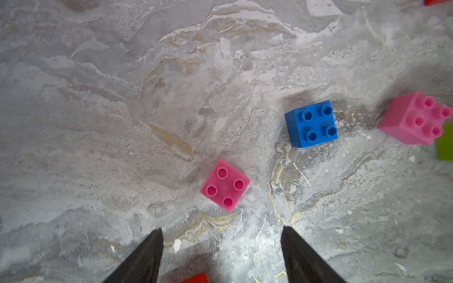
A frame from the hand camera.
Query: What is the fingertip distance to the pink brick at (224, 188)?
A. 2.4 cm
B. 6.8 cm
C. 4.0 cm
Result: C. 4.0 cm
